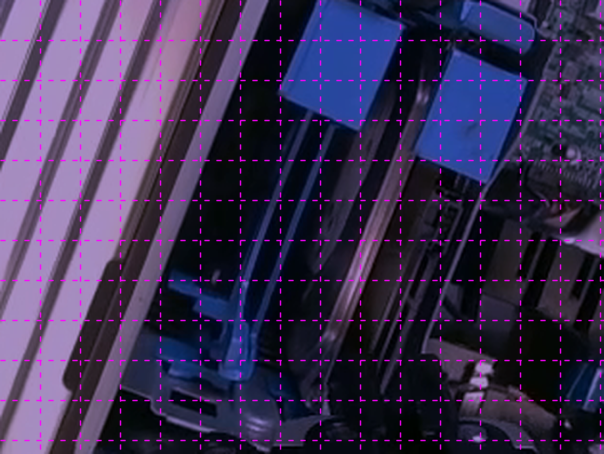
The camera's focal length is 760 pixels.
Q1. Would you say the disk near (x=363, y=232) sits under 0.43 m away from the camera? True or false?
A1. True.

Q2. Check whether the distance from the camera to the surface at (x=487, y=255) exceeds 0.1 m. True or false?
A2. True.

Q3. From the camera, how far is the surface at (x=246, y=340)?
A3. 0.203 m.

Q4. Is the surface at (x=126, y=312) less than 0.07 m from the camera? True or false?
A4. False.

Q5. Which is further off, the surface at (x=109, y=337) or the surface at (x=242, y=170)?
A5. The surface at (x=242, y=170).

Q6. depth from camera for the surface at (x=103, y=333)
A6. 0.161 m.

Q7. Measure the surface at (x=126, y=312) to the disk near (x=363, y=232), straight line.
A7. 0.059 m.

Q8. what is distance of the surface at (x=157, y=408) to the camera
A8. 0.184 m.

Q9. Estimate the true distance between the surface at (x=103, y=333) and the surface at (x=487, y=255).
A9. 0.136 m.

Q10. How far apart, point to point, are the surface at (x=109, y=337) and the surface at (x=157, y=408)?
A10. 0.031 m.

